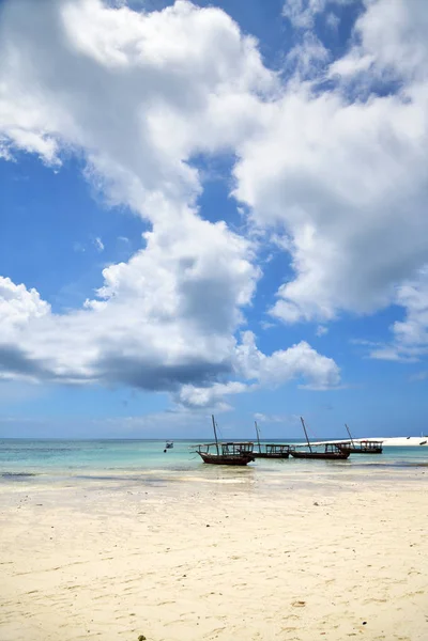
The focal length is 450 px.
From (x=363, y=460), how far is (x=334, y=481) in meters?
39.5

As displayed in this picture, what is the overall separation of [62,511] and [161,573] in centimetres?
1122

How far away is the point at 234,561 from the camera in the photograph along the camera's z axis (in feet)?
34.5

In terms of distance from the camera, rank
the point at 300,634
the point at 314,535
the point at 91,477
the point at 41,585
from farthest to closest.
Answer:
the point at 91,477 → the point at 314,535 → the point at 41,585 → the point at 300,634

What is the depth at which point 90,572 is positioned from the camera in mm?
10055

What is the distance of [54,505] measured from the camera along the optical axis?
21.0m

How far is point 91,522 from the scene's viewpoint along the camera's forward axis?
53.8 ft

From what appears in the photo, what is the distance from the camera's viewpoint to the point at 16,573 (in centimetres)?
1012

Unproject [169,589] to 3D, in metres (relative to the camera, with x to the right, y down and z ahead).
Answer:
(-0.86, 5.23, 8.69)

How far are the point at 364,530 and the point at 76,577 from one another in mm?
8657

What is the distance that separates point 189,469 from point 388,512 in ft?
114

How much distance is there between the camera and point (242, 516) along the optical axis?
17.0 metres

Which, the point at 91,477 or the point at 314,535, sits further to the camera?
the point at 91,477

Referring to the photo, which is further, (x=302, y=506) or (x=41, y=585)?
(x=302, y=506)

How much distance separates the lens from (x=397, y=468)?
50.6m

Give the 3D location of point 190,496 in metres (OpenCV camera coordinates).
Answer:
(-1.25, 9.56, 24.28)

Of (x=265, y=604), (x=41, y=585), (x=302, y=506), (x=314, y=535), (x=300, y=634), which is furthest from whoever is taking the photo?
(x=302, y=506)

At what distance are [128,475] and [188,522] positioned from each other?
2582cm

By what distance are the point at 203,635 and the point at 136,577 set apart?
328 centimetres

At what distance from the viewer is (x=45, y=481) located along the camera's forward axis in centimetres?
3416

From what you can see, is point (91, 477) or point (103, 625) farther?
point (91, 477)

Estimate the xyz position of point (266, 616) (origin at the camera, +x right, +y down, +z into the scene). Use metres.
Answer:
(0.86, 4.84, 7.29)

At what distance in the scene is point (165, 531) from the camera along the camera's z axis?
1448 cm
